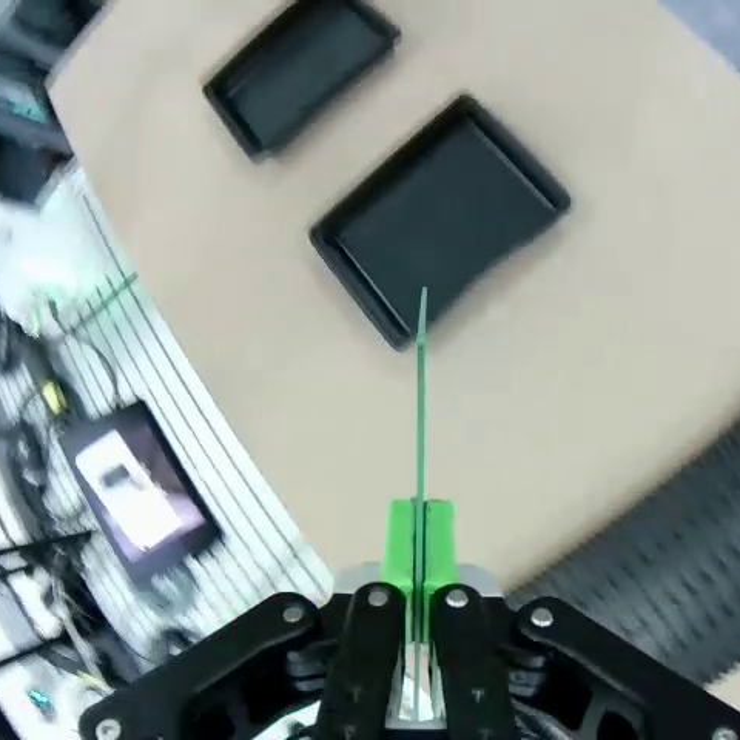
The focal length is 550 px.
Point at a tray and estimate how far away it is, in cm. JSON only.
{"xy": [460, 196], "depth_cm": 45.9}
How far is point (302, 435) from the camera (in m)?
0.514
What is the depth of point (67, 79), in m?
0.630
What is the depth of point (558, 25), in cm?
42.3
